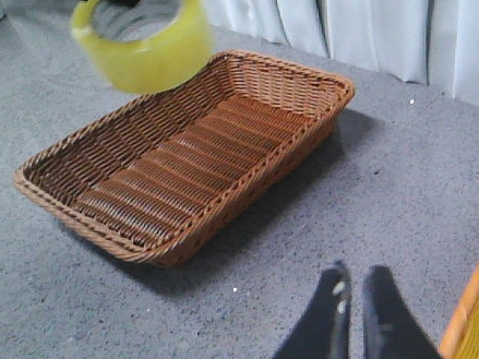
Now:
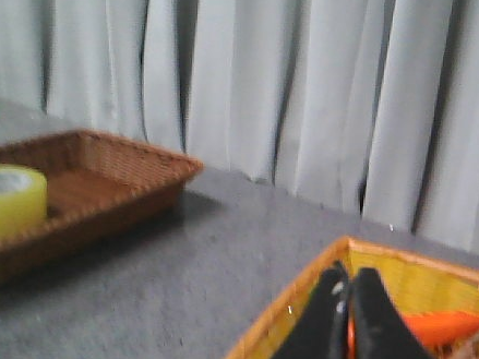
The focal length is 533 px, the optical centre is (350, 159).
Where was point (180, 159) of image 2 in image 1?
[329, 79]
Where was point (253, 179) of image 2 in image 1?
[405, 79]
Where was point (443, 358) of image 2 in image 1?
out of view
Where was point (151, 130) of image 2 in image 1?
[290, 31]
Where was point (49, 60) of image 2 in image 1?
out of view
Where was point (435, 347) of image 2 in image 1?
out of view
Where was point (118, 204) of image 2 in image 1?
[280, 158]
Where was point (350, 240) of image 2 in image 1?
out of view
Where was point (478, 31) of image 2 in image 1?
out of view
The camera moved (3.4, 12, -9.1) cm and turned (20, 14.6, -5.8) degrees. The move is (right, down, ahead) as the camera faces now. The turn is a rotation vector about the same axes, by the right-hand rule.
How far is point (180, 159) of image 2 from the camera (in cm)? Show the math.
Same point in image 1: (329, 79)
Lens distortion: small
With the camera's turn undone = (329, 79) rotated by (-20, -14.6, 5.8) degrees = (186, 259)
Disparity in y = 259 − 159 = 100 px
Pixels from centre = 259 − 159 = 100 px
Depth = (focal length × move down − pixels from centre × move ahead) / disparity = (533 × 12 − 100 × (-9.1)) / 100 = (6396 − (-910)) / 100 = 7306 / 100 = 73.1 cm
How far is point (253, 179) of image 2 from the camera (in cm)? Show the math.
Same point in image 1: (405, 79)
Lens distortion: small
With the camera's turn undone = (405, 79) rotated by (-20, -14.6, 5.8) degrees = (265, 267)
Disparity in y = 267 − 179 = 88 px
Pixels from centre = 267 − 159 = 108 px
Depth = (focal length × move down − pixels from centre × move ahead) / disparity = (533 × 12 − 108 × (-9.1)) / 88 = (6396 − (-982.8)) / 88 = 7378.8 / 88 = 83.9 cm
